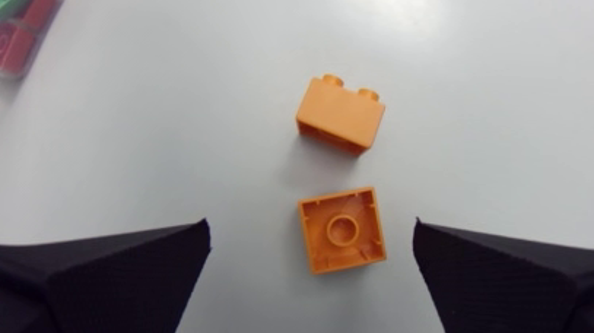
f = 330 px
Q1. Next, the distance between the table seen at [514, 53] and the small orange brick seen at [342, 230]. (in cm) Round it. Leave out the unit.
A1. 14

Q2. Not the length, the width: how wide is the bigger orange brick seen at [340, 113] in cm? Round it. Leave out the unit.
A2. 2

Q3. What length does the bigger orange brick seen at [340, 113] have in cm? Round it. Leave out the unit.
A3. 3

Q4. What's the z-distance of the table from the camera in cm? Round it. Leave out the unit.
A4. 16

